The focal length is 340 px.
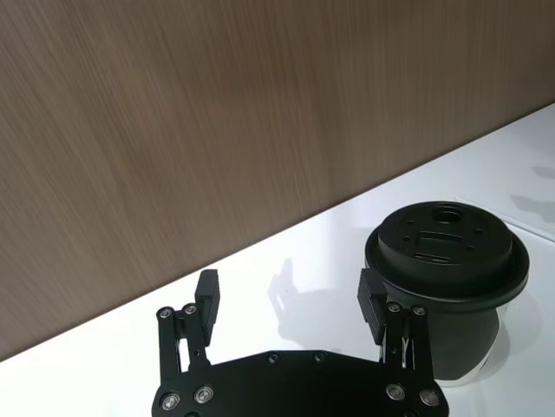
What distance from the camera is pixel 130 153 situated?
321 mm

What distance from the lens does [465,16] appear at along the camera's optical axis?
0.435 m

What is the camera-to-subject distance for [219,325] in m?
0.329

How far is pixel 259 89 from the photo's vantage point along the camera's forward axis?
35.5cm

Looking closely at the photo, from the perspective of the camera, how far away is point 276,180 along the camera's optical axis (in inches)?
16.02

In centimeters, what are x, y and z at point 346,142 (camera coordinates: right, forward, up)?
(8.8, 43.1, 8.5)

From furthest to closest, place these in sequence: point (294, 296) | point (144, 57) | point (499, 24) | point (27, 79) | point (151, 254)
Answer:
point (499, 24)
point (151, 254)
point (294, 296)
point (144, 57)
point (27, 79)

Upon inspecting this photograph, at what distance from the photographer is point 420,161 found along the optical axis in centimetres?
50.3

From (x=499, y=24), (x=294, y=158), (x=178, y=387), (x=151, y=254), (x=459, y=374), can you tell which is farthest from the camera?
(x=499, y=24)

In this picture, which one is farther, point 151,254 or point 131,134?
point 151,254

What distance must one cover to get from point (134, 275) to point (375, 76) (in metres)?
0.364

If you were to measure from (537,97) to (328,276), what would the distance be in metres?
0.512

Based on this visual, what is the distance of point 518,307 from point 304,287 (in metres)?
0.180

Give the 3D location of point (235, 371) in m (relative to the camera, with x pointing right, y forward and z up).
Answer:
(-0.013, 0.111, -0.052)

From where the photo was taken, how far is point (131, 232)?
1.156ft

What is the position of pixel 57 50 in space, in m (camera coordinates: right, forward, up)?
(-0.173, 0.266, 0.125)

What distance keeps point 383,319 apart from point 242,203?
272 millimetres

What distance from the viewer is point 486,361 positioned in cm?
21.9

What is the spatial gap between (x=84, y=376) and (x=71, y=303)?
8.2cm

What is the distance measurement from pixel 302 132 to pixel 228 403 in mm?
334

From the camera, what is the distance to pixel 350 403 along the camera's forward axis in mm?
99

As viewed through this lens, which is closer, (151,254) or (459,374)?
(459,374)
